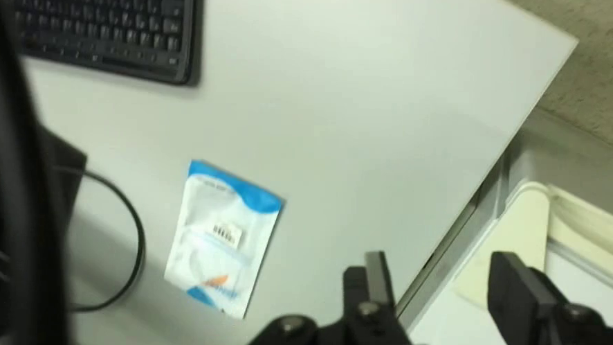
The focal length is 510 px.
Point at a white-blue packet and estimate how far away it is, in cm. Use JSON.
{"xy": [222, 237], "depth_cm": 55.0}
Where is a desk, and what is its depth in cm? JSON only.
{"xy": [333, 119], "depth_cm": 46.3}
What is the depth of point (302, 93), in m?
0.465
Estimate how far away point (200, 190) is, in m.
0.538
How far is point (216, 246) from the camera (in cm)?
55.5
